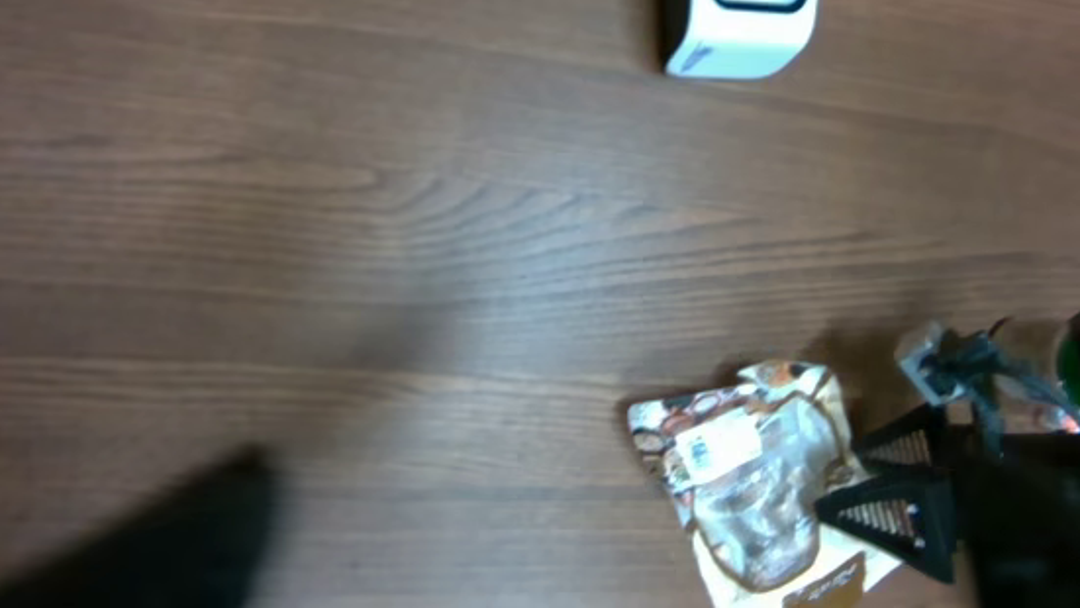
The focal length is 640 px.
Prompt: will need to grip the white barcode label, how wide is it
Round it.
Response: 3 centimeters.

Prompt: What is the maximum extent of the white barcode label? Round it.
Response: 5 centimeters.

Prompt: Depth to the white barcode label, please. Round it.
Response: 41 centimeters.

